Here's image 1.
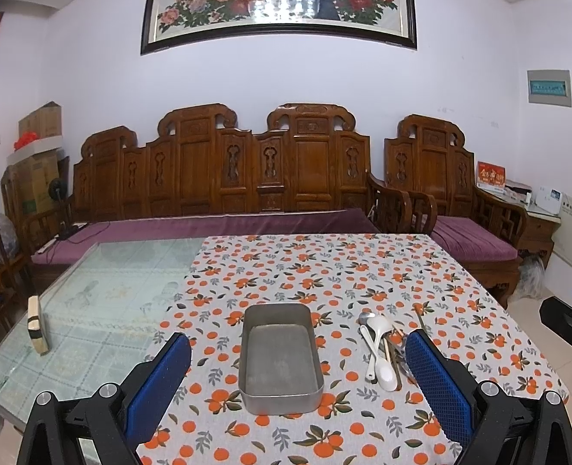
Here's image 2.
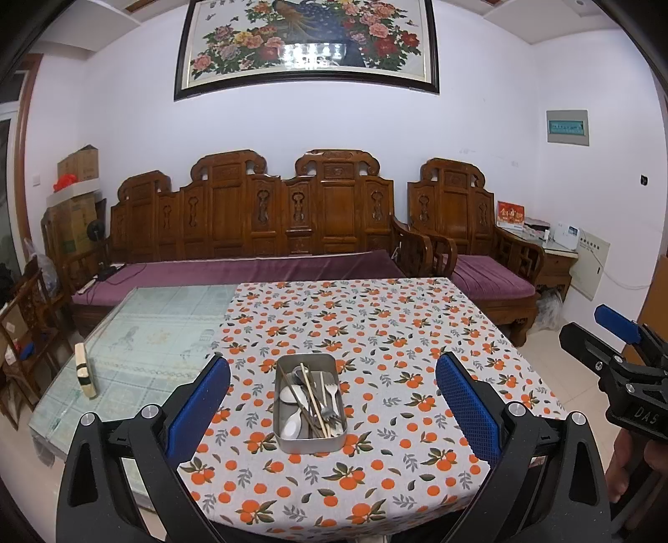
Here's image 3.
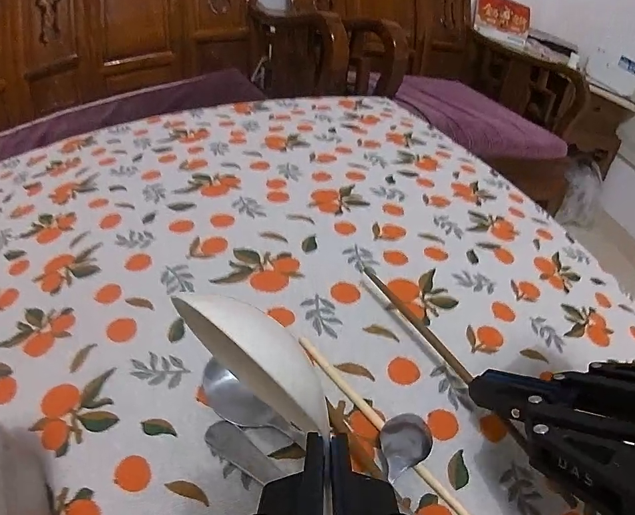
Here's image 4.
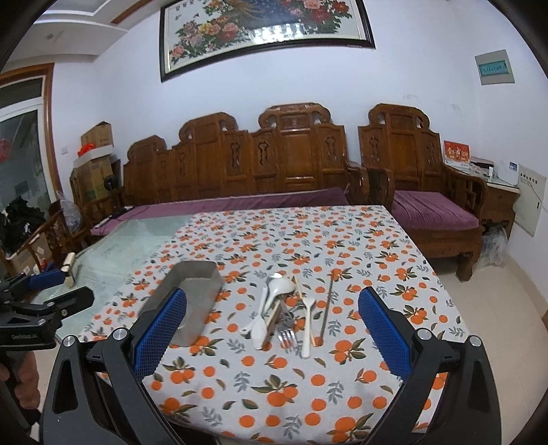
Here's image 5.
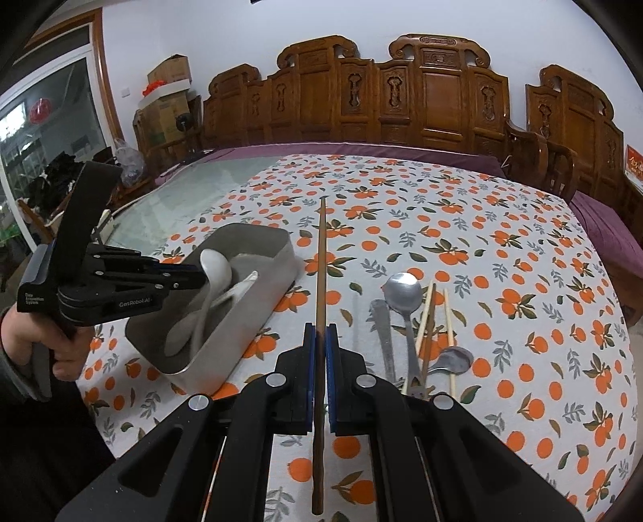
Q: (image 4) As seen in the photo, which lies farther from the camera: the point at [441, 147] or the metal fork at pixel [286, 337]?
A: point at [441, 147]
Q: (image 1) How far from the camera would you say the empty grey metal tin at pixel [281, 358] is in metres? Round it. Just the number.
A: 0.4
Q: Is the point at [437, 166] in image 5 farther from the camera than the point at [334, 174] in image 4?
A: no
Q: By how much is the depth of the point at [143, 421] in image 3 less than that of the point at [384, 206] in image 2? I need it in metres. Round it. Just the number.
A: 1.4
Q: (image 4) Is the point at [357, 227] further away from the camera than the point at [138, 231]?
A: no
